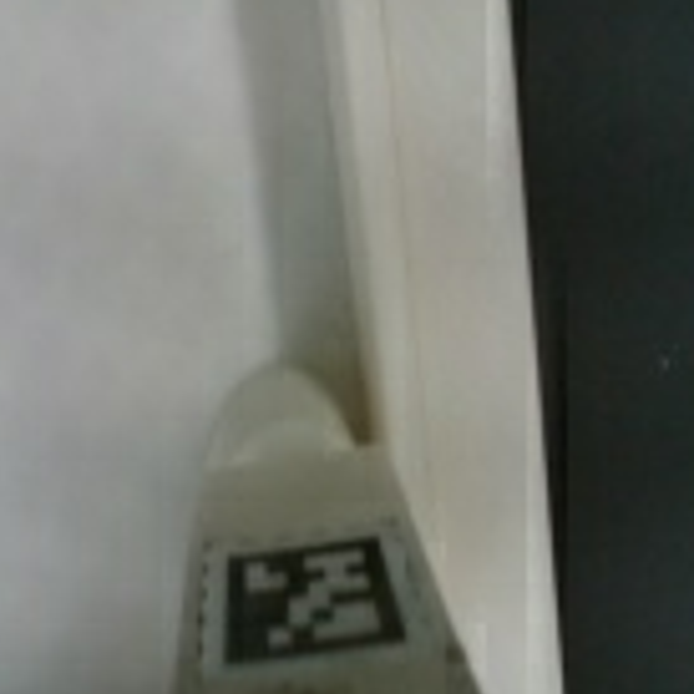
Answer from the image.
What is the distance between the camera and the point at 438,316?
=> 13.8 cm
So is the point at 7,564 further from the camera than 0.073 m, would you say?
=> Yep
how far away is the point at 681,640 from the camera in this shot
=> 18.6 cm
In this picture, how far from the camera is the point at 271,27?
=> 15.4 cm
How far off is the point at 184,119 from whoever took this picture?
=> 15.3 cm
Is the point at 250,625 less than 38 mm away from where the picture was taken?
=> Nope
